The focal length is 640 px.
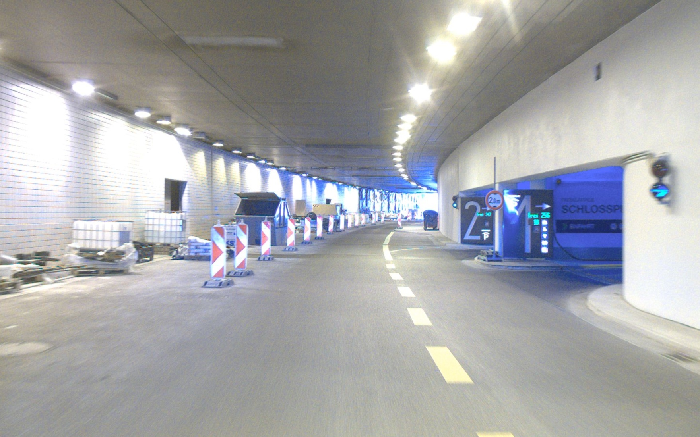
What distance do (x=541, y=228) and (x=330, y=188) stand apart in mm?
50893

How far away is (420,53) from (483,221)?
1772cm

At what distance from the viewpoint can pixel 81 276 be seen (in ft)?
47.8

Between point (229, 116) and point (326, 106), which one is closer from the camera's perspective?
point (326, 106)

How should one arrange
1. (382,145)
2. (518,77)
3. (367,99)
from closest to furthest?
1. (518,77)
2. (367,99)
3. (382,145)

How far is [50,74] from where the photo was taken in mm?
14909

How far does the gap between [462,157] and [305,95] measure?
13335mm

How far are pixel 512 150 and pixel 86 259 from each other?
11.5 metres

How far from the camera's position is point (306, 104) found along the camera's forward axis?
1840 centimetres

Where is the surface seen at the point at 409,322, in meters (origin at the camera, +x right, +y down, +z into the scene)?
(0.84, 1.39, 9.06)

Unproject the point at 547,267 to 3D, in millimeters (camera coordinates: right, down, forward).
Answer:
(5649, 1343, 18391)

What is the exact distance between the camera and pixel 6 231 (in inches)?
524

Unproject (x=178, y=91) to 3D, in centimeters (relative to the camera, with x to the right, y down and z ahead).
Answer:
(-451, -319, 1680)

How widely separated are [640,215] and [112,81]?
12163 mm

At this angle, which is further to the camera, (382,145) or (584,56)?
(382,145)

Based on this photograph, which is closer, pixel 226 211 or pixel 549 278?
pixel 549 278

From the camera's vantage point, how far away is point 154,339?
7.55 metres

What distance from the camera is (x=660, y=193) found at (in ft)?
28.9

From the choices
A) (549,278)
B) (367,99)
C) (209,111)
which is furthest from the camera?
(209,111)

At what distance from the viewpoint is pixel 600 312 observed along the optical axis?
10155mm

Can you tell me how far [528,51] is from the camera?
1211 centimetres

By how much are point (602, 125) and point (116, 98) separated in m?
12.7

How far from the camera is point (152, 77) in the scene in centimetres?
1494
